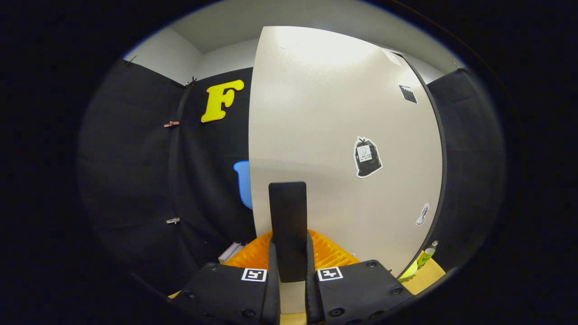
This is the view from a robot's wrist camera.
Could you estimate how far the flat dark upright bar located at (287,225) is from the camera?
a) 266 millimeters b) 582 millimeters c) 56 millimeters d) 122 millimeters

d

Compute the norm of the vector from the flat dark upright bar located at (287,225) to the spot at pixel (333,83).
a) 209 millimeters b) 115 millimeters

a

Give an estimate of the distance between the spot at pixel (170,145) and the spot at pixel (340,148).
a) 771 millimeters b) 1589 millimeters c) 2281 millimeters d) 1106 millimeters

d

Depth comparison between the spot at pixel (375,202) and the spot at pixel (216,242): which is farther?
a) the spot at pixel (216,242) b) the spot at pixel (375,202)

a

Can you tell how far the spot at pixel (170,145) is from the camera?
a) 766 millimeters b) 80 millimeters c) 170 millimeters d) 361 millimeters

a

